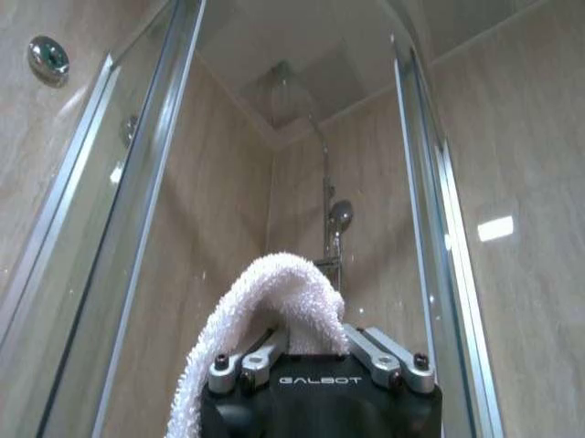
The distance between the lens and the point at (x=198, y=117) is 1.31m.
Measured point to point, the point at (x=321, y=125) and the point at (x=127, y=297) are 1.29m apart.
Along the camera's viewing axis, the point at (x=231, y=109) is 1.51m out.
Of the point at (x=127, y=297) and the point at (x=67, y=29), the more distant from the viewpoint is the point at (x=67, y=29).
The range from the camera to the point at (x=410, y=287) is 1.02m.
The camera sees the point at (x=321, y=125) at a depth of 1.58m.
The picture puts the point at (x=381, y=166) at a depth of 1.27m.
